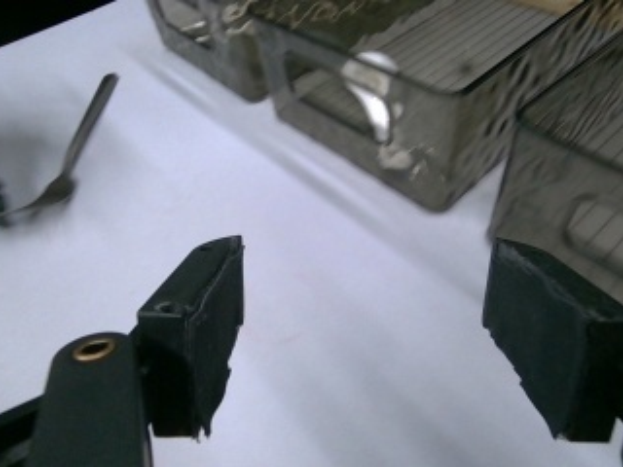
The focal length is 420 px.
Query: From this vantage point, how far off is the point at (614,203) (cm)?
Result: 14.4 cm
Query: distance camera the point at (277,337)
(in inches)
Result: 7.9 in
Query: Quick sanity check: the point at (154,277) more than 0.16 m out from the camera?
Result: Yes
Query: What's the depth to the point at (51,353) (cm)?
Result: 21.8 cm
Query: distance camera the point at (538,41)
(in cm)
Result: 19.0 cm
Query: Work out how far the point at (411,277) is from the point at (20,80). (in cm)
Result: 41.8 cm
